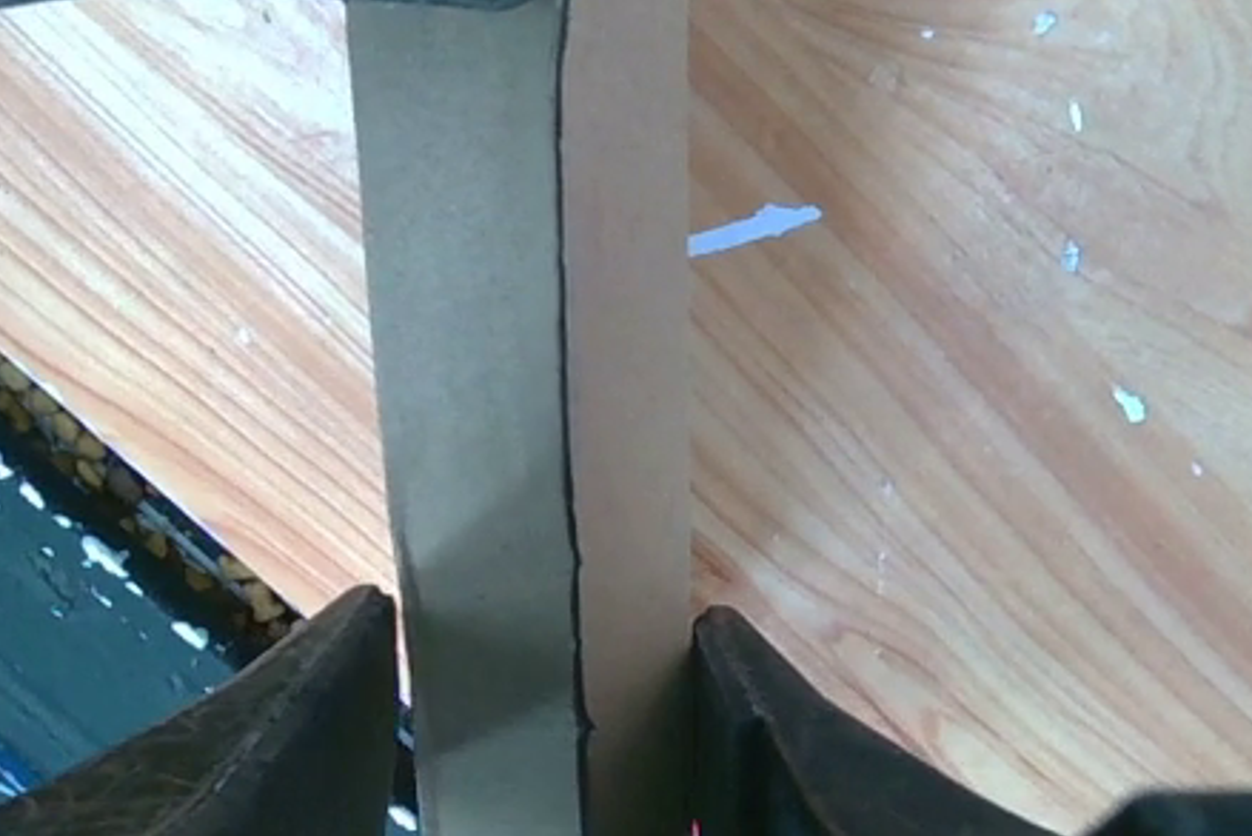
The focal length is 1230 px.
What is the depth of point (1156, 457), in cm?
19.7
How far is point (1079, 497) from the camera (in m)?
0.20
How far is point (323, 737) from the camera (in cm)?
10.7
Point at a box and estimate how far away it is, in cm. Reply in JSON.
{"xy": [531, 449], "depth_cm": 11.9}
